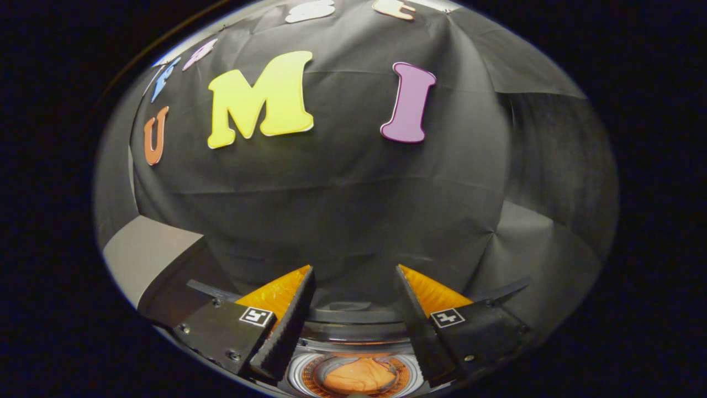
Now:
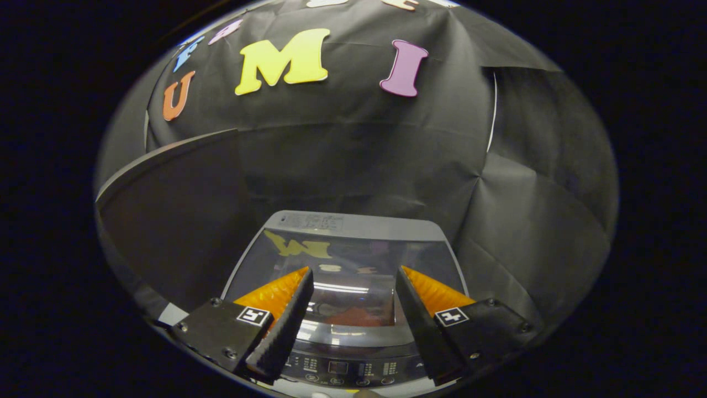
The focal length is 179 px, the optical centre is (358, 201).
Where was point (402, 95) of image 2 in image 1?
[407, 142]
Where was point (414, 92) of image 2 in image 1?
[421, 135]
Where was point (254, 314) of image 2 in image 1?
on the gripper
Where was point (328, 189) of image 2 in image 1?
[328, 252]
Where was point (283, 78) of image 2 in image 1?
[259, 128]
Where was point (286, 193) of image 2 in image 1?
[284, 256]
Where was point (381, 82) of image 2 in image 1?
[382, 126]
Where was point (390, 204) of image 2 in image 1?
[396, 261]
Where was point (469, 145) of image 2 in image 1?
[483, 197]
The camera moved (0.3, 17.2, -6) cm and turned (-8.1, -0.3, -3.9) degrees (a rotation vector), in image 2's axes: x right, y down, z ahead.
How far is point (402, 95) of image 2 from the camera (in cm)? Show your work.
Match in image 1: (407, 142)
Lens distortion: too large to triangulate
Estimated depth ≈ 50.1 cm
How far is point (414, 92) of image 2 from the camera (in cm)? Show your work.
Match in image 1: (421, 135)
Lens distortion: too large to triangulate
Estimated depth ≈ 49.1 cm
